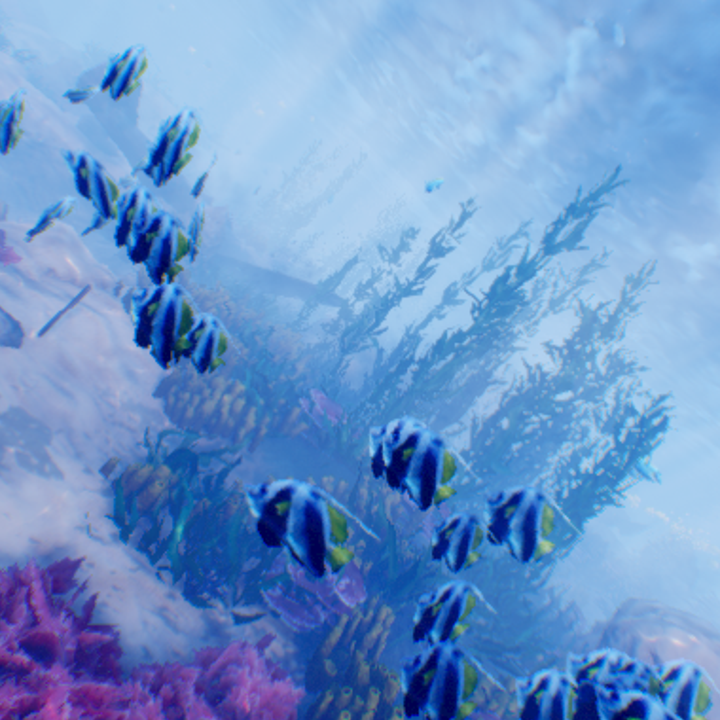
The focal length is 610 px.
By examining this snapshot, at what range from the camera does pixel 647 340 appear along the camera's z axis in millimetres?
37426

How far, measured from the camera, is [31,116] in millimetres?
18573

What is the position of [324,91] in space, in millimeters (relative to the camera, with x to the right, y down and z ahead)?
(-2905, -22698, 48732)

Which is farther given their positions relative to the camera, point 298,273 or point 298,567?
point 298,273

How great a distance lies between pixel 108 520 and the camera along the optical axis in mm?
7145

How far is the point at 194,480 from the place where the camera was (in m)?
9.06

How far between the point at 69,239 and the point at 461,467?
863 cm

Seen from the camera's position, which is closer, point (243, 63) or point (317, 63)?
point (317, 63)

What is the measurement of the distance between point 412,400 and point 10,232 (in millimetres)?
8354

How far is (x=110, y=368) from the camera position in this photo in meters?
9.79

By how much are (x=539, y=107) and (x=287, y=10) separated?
897 inches

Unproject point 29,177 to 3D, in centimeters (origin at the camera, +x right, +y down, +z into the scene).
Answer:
(-1086, -613, 1981)

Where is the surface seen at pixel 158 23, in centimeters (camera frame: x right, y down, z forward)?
(-1950, -3274, 5597)

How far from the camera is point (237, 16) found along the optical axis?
1962 inches

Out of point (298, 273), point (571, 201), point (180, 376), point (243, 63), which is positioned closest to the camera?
point (180, 376)

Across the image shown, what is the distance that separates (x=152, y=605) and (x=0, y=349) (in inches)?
150

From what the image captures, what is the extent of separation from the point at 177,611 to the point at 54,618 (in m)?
2.06

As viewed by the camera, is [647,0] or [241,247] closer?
[647,0]

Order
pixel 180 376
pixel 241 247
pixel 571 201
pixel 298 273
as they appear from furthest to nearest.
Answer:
pixel 298 273, pixel 571 201, pixel 241 247, pixel 180 376

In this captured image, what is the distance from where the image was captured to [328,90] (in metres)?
46.9

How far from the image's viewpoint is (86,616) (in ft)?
17.0

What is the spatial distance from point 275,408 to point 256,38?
51.0 metres

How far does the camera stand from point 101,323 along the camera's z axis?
34.0ft
